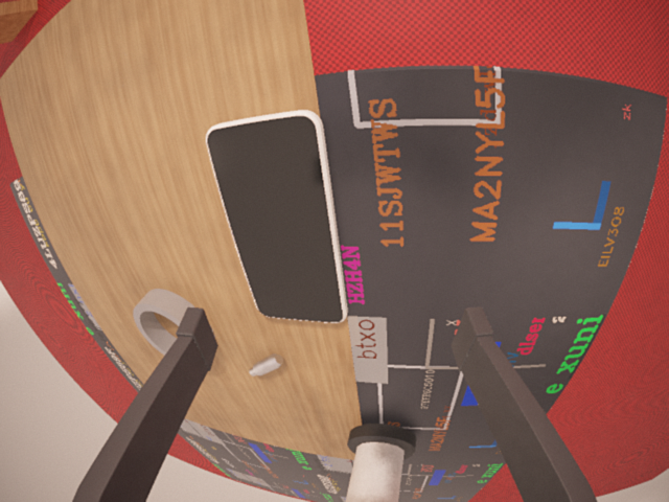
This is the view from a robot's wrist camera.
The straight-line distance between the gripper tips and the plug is 196 millimeters.
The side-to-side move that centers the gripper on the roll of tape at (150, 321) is 211 millimeters to the left.
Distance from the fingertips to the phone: 98 millimeters.
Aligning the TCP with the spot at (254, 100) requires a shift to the left.
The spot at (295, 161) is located 101 millimeters from the end effector's fingertips.
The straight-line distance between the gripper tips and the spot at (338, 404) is 251 millimeters.
